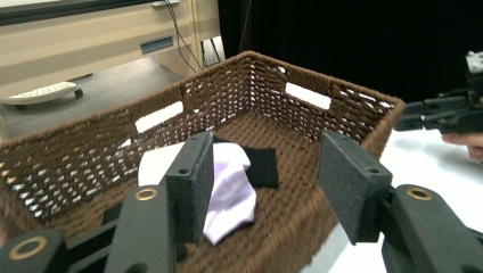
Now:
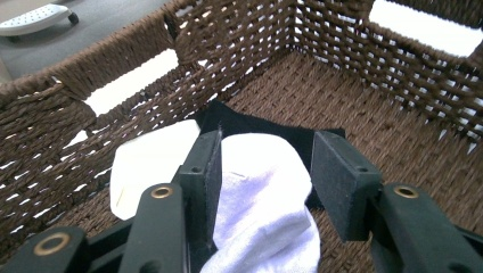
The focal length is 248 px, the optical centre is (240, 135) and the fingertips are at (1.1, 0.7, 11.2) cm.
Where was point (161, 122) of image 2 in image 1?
[169, 142]
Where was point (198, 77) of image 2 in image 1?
[193, 119]
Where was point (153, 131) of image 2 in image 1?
[164, 147]
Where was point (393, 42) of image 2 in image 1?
[298, 103]
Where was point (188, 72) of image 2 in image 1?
[188, 115]
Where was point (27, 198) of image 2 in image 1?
[92, 175]
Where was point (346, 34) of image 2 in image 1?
[277, 100]
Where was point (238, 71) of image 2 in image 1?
[216, 118]
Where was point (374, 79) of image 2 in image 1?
[295, 124]
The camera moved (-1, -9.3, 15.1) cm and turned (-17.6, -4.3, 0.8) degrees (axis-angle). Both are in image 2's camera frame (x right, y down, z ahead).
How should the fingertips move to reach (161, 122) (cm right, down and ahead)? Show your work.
Match in image 1: (169, 142)
Lens distortion: small
Without the rotation = (169, 142) rotated by (17.6, 4.3, -0.8) degrees = (186, 65)
Parallax in y = 65 − 122 = -57 px
Pixels from centre = 65 − 135 = -70 px
Depth = (focal length × move down − pixels from centre × move ahead) / parallax = (248 × (-9.3) − (-70) × 15.1) / (-57) = (-2306.4 − (-1057)) / (-57) = -1249.4 / (-57) = 21.9 cm
Right of the camera = (x − centre x) × depth / focal length = (161 − 240) × 21.9 / 248 = -7.0 cm
Down from the camera = (y − centre y) × depth / focal length = (122 − 135) × 21.9 / 248 = -1.1 cm
Offset = (right, down, depth) − fingertips = (-7.0, -1.1, 21.9) − (1.1, 0.7, 11.2) = (-8.1, -1.8, 10.7) cm
Between the fingers? no
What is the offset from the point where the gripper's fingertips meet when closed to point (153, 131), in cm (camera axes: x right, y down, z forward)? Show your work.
Match in image 1: (164, 147)
Lens distortion: small
Without the rotation = (164, 147) rotated by (17.6, 4.3, -0.8) degrees = (182, 71)
Parallax in y = 71 − 131 = -60 px
Pixels from centre = 71 − 135 = -64 px
Depth = (focal length × move down − pixels from centre × move ahead) / parallax = (248 × (-9.3) − (-64) × 15.1) / (-60) = (-2306.4 − (-966.4)) / (-60) = -1340 / (-60) = 22.3 cm
Right of the camera = (x − centre x) × depth / focal length = (153 − 240) × 22.3 / 248 = -7.8 cm
Down from the camera = (y − centre y) × depth / focal length = (131 − 135) × 22.3 / 248 = -0.4 cm
Offset = (right, down, depth) − fingertips = (-7.8, -0.4, 22.3) − (1.1, 0.7, 11.2) = (-8.9, -1.1, 11.1) cm
Between the fingers? no
